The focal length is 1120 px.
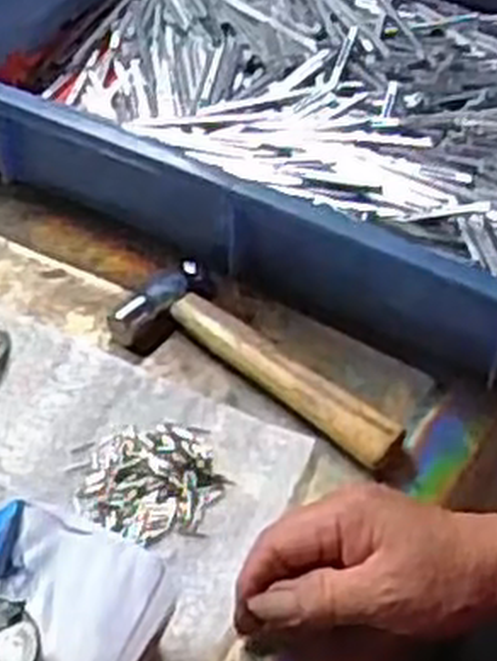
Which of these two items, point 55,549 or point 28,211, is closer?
point 55,549

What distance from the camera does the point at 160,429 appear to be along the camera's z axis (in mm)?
537

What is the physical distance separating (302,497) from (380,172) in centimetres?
18.9

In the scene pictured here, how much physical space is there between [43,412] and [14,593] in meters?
0.12

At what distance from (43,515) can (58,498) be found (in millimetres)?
59

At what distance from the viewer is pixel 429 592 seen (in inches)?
17.16

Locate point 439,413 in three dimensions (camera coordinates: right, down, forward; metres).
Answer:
(0.094, 0.041, 0.553)

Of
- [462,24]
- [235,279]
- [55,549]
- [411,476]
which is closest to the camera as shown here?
[55,549]

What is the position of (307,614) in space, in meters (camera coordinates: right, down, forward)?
(0.023, 0.110, 0.444)

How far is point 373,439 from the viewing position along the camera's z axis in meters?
0.52

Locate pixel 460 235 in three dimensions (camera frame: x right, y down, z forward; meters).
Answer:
(0.109, -0.049, 0.568)

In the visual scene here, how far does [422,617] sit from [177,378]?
18.0cm

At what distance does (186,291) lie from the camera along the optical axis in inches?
22.84

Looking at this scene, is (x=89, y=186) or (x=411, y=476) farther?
(x=89, y=186)

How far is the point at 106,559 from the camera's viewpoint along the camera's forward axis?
0.45 m

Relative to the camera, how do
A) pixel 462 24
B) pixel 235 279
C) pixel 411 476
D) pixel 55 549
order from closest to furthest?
pixel 55 549 → pixel 411 476 → pixel 235 279 → pixel 462 24

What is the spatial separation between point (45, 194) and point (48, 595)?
266 millimetres

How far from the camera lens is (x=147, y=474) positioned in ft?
1.71

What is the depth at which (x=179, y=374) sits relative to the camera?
559 millimetres

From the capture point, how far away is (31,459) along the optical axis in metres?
0.52

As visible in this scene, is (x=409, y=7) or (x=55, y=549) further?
(x=409, y=7)

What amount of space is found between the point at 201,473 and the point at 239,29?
30.8 centimetres

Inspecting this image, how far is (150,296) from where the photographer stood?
570mm
